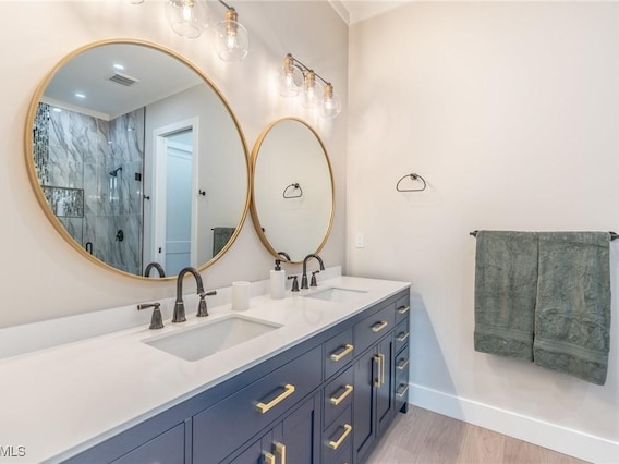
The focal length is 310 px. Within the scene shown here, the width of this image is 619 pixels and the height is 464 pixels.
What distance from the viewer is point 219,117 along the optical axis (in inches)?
57.2

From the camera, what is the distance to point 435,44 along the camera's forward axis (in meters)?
2.17

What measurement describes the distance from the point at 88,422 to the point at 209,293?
752 millimetres

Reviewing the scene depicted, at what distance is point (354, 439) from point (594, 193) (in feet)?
5.71

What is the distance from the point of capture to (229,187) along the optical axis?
1517 millimetres

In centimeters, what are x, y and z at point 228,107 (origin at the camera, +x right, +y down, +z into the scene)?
(-39, -59, 148)

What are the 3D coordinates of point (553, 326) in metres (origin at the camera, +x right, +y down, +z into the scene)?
(1.28, 0.49, 1.69)

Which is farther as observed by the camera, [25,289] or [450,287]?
[450,287]

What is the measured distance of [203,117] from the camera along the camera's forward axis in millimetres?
1376

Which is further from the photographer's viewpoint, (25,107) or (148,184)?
(148,184)

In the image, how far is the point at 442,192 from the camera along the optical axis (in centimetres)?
212

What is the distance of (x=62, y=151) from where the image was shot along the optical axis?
3.10ft

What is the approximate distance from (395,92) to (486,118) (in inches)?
25.6

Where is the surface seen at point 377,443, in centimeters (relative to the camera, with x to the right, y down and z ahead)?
(38, 118, 176)

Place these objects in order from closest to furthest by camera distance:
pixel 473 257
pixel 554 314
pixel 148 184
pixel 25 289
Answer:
pixel 25 289 → pixel 148 184 → pixel 554 314 → pixel 473 257

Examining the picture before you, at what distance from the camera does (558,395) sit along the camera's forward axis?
70.6 inches

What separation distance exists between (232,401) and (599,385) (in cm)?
185

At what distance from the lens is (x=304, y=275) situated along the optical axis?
6.20 ft

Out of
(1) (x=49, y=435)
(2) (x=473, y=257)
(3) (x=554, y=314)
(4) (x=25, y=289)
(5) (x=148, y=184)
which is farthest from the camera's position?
(2) (x=473, y=257)

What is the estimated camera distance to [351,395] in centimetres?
135

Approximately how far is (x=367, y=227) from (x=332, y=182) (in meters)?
0.44

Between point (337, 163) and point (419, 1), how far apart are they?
1244mm

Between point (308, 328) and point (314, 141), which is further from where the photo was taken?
point (314, 141)
